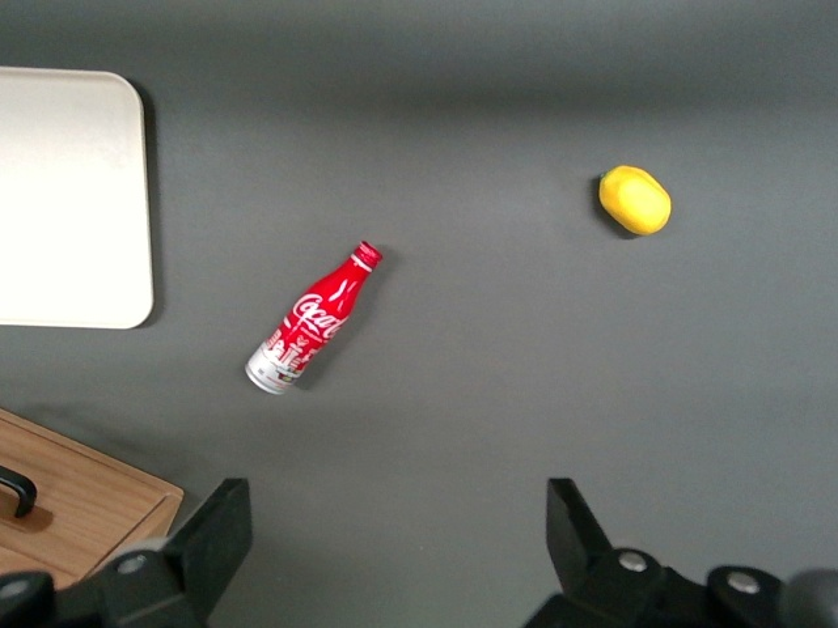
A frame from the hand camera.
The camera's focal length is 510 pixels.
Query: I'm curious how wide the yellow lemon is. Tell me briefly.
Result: 5.4 cm
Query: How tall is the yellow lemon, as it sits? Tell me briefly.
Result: It stands 4.6 cm high.
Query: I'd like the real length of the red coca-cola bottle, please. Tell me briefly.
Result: 19.4 cm end to end.
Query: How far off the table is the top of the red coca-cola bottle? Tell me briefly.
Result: It reaches 4.1 cm.
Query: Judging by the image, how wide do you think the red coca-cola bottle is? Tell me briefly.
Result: Close to 5.4 cm.
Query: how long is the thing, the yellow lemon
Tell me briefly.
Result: Roughly 7.8 cm.
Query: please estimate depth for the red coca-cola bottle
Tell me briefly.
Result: Approximately 52.9 cm.
